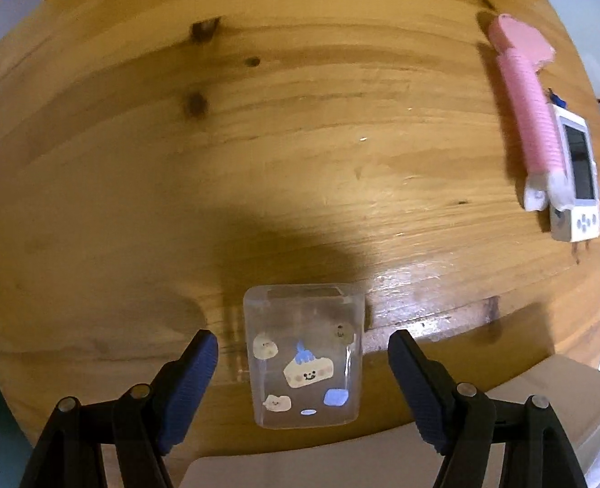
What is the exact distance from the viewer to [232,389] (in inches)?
4.85

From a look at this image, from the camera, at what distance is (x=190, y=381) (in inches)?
3.11

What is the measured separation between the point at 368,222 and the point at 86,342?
16.4cm

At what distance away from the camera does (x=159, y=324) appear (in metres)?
0.118

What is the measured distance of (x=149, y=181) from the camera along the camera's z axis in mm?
113

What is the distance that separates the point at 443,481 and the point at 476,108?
0.167 metres

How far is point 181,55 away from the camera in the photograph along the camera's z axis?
10.8cm

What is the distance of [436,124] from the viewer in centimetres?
12.0

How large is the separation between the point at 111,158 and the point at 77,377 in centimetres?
13.1

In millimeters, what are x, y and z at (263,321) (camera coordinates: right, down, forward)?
(-15, 33, 113)

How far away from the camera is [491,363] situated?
0.439ft

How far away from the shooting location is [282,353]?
0.113m

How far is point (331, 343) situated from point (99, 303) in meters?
0.119

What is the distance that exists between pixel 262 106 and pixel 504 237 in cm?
14.5

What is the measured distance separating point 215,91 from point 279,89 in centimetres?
3.0

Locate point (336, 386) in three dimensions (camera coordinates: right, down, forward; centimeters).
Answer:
(1.6, 6.4, 11.4)

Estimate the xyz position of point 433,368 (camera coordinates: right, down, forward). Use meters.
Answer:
(0.043, 0.039, 0.076)

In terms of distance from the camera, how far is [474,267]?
127 mm
